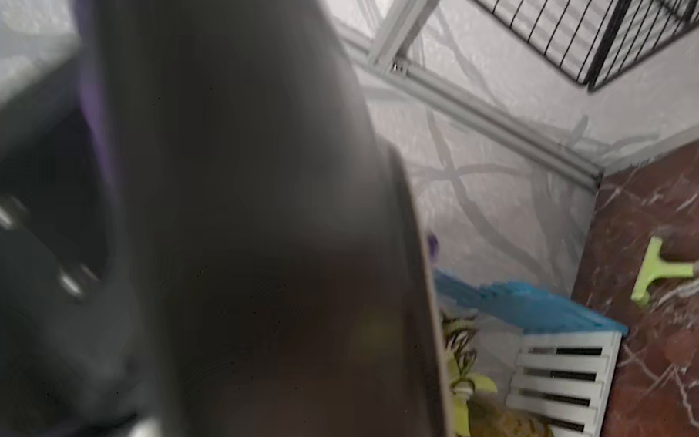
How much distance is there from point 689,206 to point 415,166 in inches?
14.86

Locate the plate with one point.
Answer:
(285, 317)

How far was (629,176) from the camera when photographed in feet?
2.363

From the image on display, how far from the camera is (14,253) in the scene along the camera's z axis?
117 mm

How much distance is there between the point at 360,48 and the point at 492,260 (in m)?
0.352

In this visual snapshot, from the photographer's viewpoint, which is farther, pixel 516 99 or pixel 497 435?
pixel 516 99

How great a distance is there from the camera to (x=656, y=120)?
26.86 inches

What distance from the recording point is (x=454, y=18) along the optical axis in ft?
2.232

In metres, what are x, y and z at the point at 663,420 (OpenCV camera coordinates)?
(0.333, 0.198, 0.494)

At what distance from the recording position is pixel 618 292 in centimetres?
64.4

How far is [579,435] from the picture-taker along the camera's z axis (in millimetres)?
580

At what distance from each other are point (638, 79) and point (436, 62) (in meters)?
0.271

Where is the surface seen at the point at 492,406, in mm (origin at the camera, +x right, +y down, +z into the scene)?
(188, 230, 639)

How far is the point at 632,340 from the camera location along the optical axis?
0.584 meters

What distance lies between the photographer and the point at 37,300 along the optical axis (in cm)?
11.5

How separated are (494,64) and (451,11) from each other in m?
0.096
